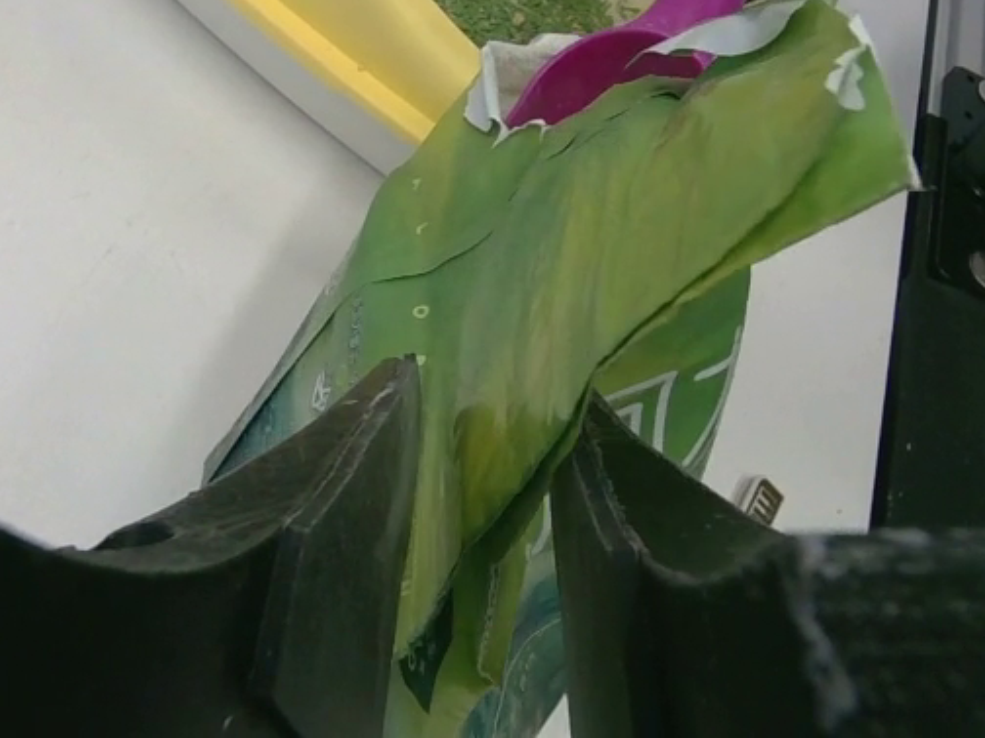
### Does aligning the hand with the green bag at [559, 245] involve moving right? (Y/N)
Y

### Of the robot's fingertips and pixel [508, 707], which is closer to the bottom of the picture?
pixel [508, 707]

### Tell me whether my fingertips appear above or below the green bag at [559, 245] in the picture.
below

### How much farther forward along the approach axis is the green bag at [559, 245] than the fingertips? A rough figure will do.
0.02 meters

